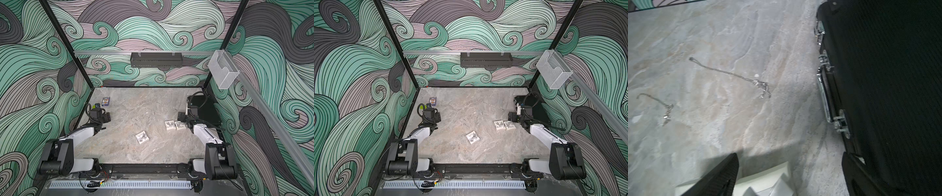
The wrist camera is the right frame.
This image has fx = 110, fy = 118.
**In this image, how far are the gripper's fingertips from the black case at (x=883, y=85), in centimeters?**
14.1 cm

